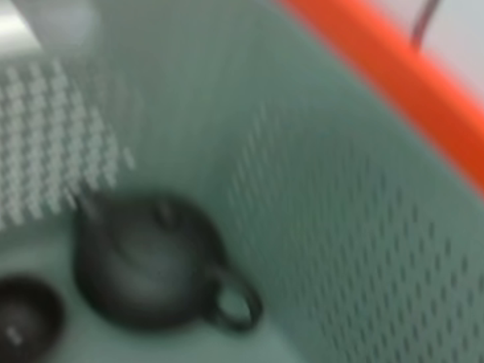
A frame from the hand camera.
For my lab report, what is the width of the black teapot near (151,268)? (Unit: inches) 3.0
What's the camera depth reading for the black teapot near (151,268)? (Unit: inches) 15.1
